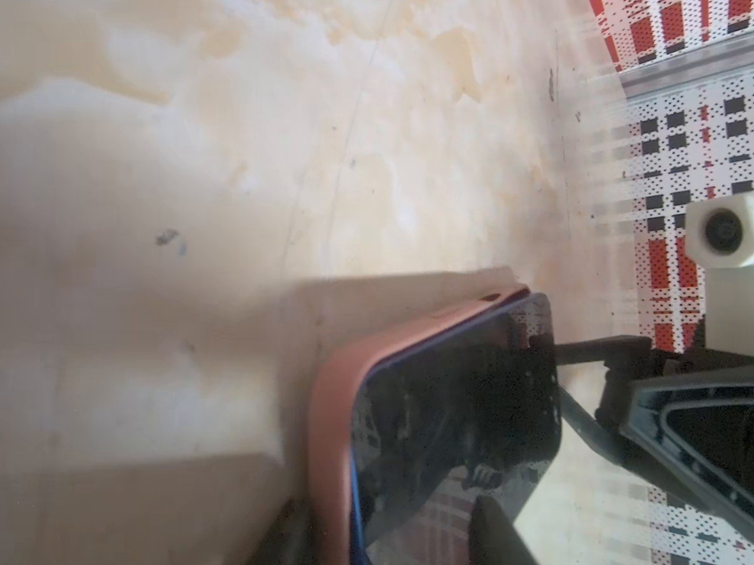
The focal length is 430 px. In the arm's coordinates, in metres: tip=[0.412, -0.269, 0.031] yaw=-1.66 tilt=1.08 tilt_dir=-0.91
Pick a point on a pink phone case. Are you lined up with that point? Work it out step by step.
Pink phone case: at (333, 430)
Spot straight below the gripper: (384, 527)
Error right in the picture ≈ -0.012 m
Error up in the picture ≈ 0.020 m
Picture right, in the arm's axes = (cos(yaw), sin(yaw)) = (cos(-1.66), sin(-1.66)) = (-0.089, -0.996)
Picture up, in the arm's axes = (-sin(yaw), cos(yaw)) = (0.996, -0.089)
Move = error right × picture right + error up × picture up = -0.012 × (-0.089, -0.996) + 0.020 × (0.996, -0.089) = (0.021, 0.010) m
Goal = tip + move = (0.412, -0.269) + (0.021, 0.010) = (0.433, -0.259) m
Distance to move = √(0.021² + 0.010²) = 0.023 m
Lined up (within 0.02 m)? 0.023 ≥ 0.02, so no
